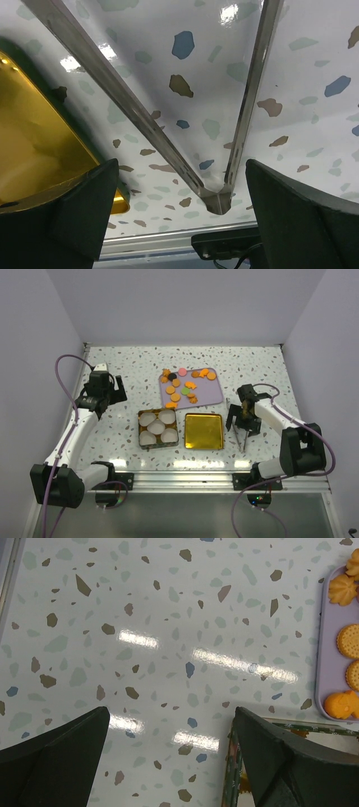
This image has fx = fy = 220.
The gold lid at (40, 129) is positioned to the gripper's left.
In the pointing direction, the distance still to close between the jaws and the gold lid at (40, 129) is 2.8cm.
